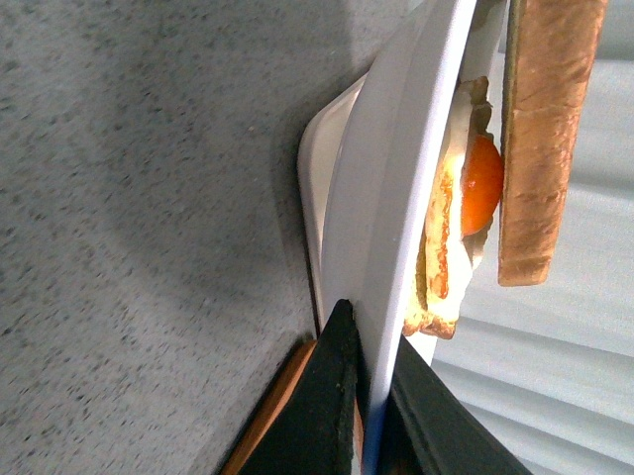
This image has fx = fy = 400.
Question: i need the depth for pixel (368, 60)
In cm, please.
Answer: I'd estimate 32.8 cm.

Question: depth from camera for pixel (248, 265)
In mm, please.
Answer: Looks like 229 mm.

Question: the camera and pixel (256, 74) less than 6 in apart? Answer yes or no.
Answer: no

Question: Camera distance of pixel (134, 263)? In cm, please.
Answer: 15.4 cm or so.

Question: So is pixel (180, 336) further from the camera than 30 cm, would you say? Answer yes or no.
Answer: no

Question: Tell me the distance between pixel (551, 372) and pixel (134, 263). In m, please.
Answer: ~0.628 m

